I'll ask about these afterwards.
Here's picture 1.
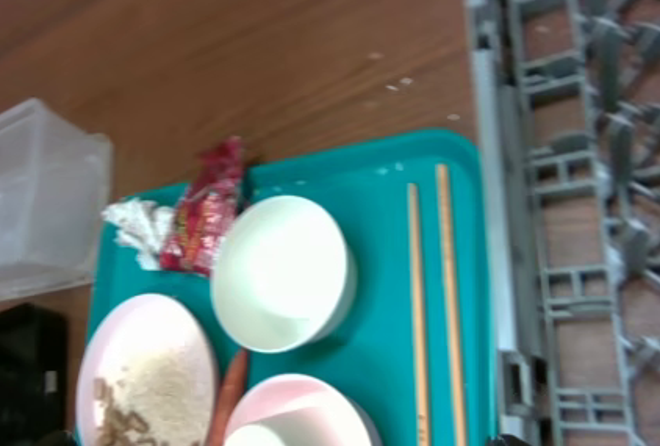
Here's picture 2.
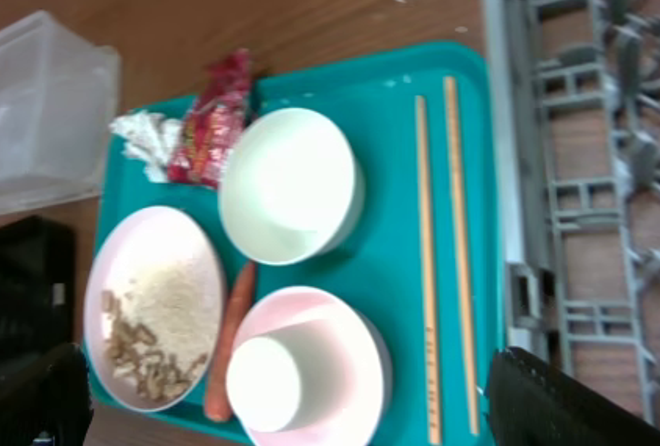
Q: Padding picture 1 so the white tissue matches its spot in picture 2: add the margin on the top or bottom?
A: bottom
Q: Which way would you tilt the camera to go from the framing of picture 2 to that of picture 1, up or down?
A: up
